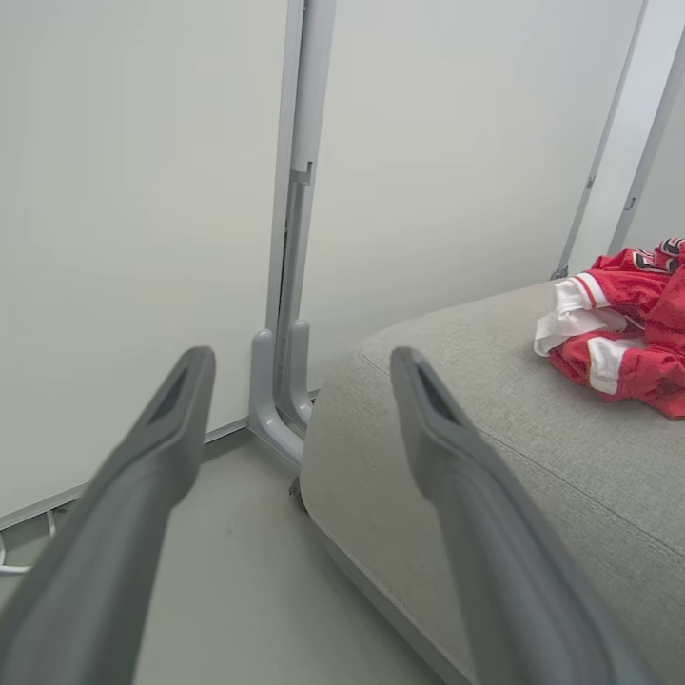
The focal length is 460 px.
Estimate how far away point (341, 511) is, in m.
0.529
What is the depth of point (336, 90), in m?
0.676
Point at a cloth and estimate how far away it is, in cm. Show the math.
Pixel: (657, 334)
Edge pixels: (640, 400), (683, 241)
Span in pixels = √((683 − 640)² + (400 − 241)²) = 165 px
Physical span ≈ 13.9 cm
Distance = focal length × physical span / span in pixels = 460 × 13.9 / 165 = 38.8 cm
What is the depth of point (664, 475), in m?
0.338
